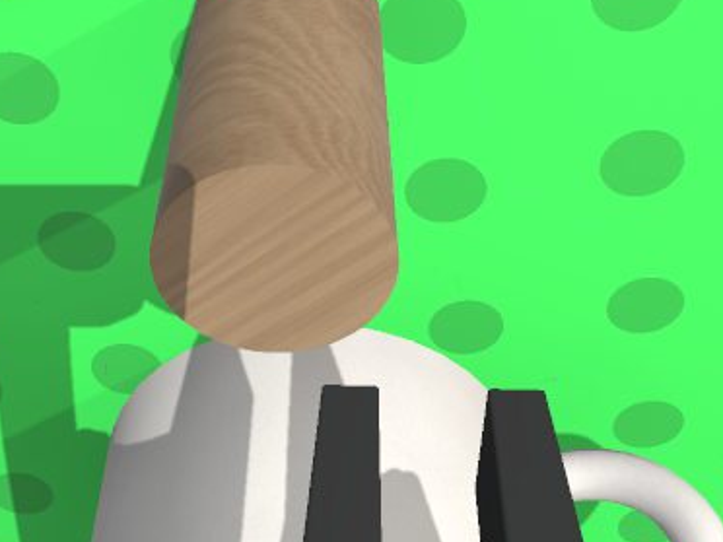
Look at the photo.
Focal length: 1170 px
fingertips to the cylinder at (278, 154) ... 0.04m
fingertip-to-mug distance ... 0.09m
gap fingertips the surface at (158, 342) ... 0.12m
